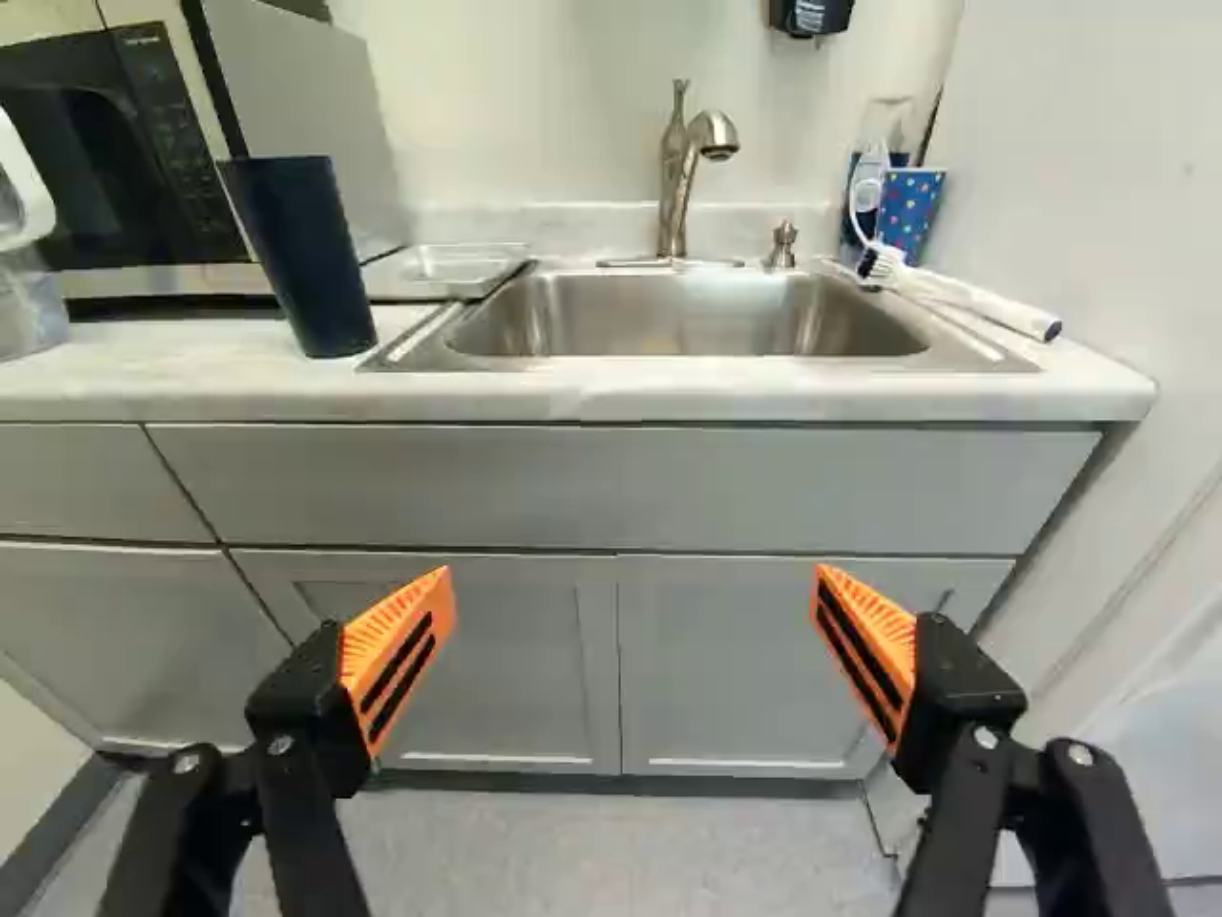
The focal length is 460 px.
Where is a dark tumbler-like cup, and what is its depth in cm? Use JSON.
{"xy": [308, 258], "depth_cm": 40.2}
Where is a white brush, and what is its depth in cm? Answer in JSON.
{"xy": [974, 304], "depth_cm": 55.4}
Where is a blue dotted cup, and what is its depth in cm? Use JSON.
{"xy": [911, 213], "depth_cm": 69.1}
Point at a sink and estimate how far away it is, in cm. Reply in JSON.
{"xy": [688, 331], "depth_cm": 81.6}
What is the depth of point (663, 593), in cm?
55.7
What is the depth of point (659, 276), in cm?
77.7
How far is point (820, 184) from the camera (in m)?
0.828
